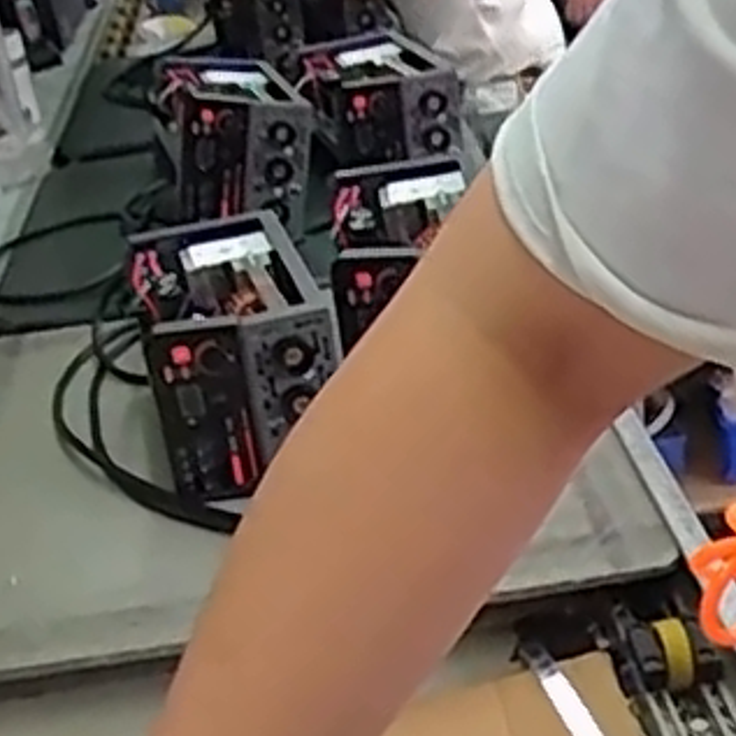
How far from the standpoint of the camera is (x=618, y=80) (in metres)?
0.32

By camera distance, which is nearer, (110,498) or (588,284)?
(588,284)

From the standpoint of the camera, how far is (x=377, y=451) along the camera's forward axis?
360 millimetres

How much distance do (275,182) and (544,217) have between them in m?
1.21

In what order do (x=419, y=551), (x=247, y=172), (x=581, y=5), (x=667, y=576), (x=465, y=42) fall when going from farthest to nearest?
(x=581, y=5)
(x=465, y=42)
(x=247, y=172)
(x=667, y=576)
(x=419, y=551)

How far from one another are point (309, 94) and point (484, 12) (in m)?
0.63

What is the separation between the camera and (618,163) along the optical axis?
321 mm

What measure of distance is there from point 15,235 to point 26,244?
0.195 feet

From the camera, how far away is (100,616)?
919 millimetres

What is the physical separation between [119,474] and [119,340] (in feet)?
1.04

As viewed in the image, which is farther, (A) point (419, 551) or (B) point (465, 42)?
(B) point (465, 42)

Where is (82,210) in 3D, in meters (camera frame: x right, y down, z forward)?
(-0.394, -0.217, 1.799)

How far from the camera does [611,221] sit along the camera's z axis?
0.32 m

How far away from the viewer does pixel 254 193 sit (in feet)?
4.99

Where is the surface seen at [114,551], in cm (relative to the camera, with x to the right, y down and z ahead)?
(-19.6, 14.2, 99.4)

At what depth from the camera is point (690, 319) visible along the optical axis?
331 millimetres

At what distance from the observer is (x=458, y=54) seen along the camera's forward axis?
2165 mm

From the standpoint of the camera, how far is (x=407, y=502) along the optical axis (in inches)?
14.13

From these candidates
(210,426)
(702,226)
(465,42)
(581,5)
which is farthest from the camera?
(581,5)

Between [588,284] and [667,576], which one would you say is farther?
[667,576]

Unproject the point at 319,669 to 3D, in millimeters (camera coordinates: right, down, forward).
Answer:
(-13, 83, 352)

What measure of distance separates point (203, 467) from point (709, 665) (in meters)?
0.42

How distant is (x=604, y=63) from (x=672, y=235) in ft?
0.15
